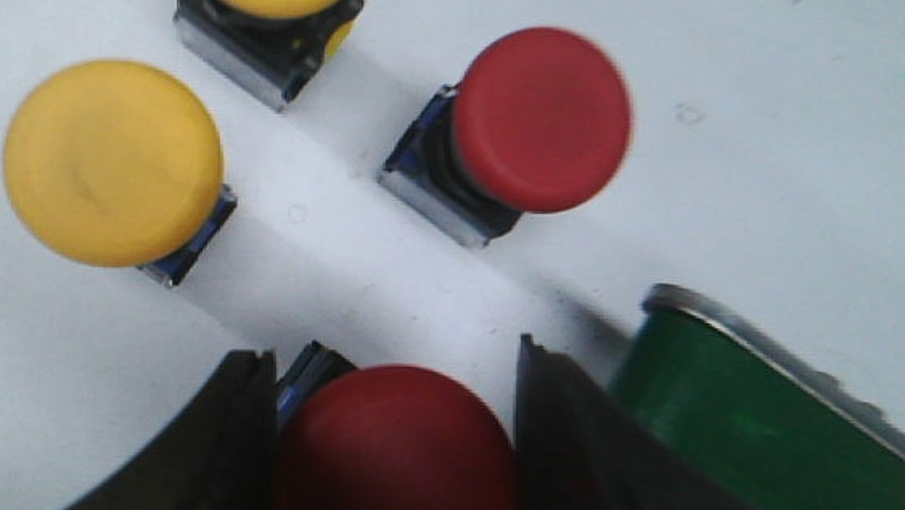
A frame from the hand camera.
Input: What's the camera depth reading for the red button at (542,103) in millimeters?
Output: 161
Input: Ignore everything else; how wide is the red button at (542,103) in millimeters?
Output: 38
